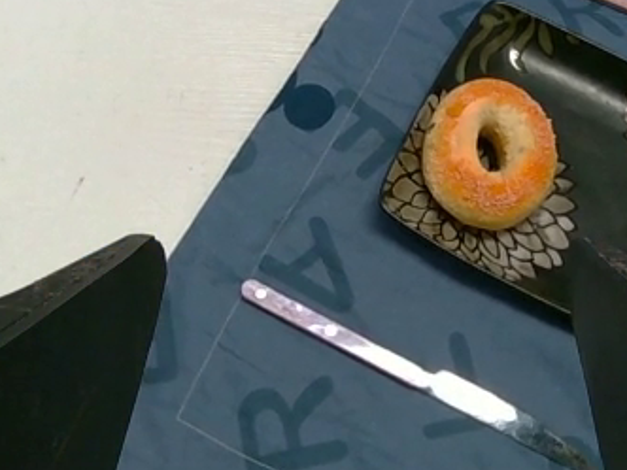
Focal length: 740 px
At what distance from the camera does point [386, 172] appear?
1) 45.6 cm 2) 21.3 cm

1)

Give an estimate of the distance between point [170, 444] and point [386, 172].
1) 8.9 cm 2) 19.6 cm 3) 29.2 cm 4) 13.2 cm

2)

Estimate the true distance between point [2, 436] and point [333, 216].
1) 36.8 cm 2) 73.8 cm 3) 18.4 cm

1)

